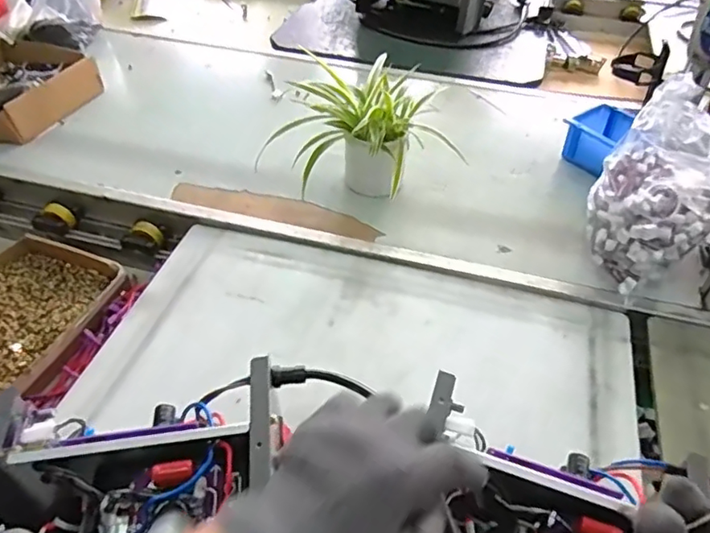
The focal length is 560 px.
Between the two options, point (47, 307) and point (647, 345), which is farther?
point (47, 307)

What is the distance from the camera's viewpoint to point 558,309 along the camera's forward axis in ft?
2.297

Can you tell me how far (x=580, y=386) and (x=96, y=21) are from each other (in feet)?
3.910

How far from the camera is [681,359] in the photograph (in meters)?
0.641

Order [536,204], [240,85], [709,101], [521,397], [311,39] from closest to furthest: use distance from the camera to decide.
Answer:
[521,397]
[536,204]
[709,101]
[240,85]
[311,39]

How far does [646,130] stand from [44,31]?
117.7cm

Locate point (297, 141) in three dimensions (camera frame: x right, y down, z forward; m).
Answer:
(-0.081, -0.181, 0.806)

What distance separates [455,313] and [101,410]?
41.0cm

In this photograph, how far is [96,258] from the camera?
831 millimetres

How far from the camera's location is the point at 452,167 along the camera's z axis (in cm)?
86.9

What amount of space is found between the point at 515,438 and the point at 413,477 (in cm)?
35.9

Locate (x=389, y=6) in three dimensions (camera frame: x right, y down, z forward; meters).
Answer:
(0.082, -0.608, 1.285)

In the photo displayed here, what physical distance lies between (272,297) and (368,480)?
0.451m

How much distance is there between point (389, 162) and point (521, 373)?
0.360 m

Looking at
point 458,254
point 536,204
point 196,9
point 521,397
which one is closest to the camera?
point 521,397

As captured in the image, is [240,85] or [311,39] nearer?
[240,85]

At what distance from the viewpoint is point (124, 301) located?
0.790 m

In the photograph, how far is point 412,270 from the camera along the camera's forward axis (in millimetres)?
731

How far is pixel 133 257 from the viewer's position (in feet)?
2.751

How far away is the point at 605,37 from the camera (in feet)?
4.660

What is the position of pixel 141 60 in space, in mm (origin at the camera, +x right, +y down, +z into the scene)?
(-445, -431, 1175)

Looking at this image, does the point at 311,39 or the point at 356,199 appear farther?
the point at 311,39

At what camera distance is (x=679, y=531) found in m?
0.305
